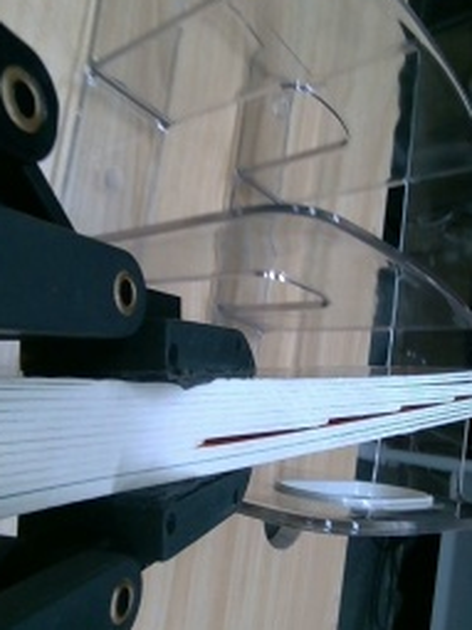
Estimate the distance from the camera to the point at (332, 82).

around 22.3 cm

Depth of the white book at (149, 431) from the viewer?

around 8.4 cm

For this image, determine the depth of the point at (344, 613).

around 153.4 cm

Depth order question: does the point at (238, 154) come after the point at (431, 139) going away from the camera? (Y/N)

Y

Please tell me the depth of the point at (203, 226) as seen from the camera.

around 16.7 cm

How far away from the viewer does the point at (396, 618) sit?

around 175.2 cm

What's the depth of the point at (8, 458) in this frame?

around 6.6 cm

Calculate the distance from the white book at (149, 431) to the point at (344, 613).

around 173.2 cm

